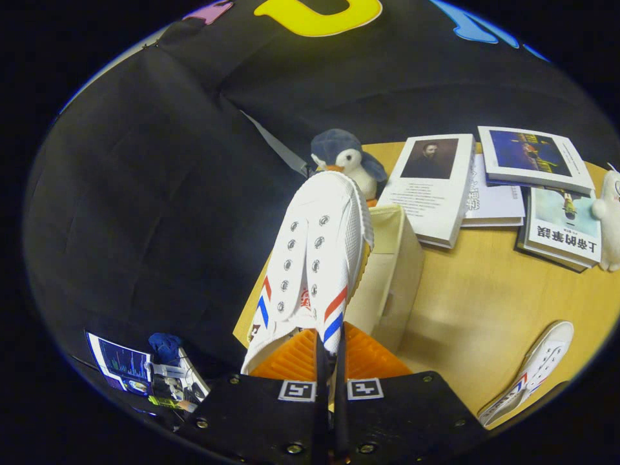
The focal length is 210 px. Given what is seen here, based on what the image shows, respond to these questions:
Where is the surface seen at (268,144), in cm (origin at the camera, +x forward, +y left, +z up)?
(100.5, 22.6, 52.5)

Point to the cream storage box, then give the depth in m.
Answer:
(392, 271), 0.216 m

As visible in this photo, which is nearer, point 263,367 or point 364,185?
point 263,367

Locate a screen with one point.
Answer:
(121, 365)

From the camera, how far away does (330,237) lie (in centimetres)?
13.9

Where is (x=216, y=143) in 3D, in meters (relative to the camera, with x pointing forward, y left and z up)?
(0.842, 0.448, 0.479)

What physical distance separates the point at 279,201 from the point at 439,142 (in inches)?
34.56

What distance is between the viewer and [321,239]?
0.479 feet

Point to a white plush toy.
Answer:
(617, 217)

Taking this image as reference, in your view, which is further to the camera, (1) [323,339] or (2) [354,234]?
(2) [354,234]

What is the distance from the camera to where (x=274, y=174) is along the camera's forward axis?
1.061m

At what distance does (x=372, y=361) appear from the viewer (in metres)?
0.085

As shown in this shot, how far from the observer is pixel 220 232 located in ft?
3.175

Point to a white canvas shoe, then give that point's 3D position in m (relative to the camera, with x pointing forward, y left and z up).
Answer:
(316, 259), at (0.143, -0.004, -0.021)

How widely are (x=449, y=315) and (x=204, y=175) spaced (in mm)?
1035

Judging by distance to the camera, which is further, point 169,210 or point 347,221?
point 169,210

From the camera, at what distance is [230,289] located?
3.410ft

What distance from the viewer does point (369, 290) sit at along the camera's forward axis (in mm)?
394

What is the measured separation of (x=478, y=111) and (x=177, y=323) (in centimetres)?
154.0

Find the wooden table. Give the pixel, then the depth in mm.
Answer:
[480, 303], 246 mm

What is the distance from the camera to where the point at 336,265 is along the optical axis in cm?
12.9

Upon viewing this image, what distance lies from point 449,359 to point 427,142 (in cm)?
51.5
